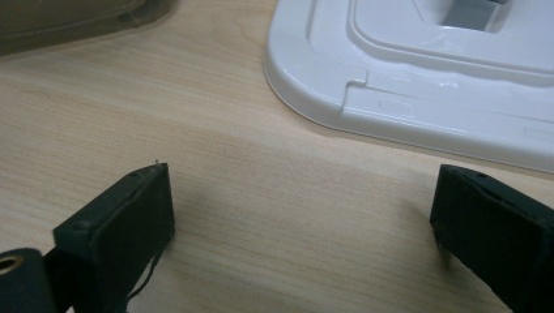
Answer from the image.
(1) Camera distance of the surface at (x=305, y=294) (metres)? Format: JSON
Solution: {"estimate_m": 0.087}
(2) From where the camera is, is the white lid at pixel (x=418, y=85) the more distant one compared to the surface at (x=443, y=176)? Format: JSON
Solution: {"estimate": true}
(3) Estimate depth: the surface at (x=102, y=176). (in metres) Format: JSON
Solution: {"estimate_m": 0.106}
(4) Distance from the white lid at pixel (x=418, y=85) to the surface at (x=443, y=176) (metres)? Format: JSON
Solution: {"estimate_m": 0.051}
(5) Estimate the camera's range to the surface at (x=243, y=236). (in metres) Format: JSON
Solution: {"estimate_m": 0.095}
(6) how far is it the surface at (x=243, y=236) to the surface at (x=102, y=176)
(in metres) Format: JSON
Solution: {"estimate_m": 0.059}
(7) Camera distance of the surface at (x=311, y=223) (metres)? Format: JSON
Solution: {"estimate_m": 0.098}
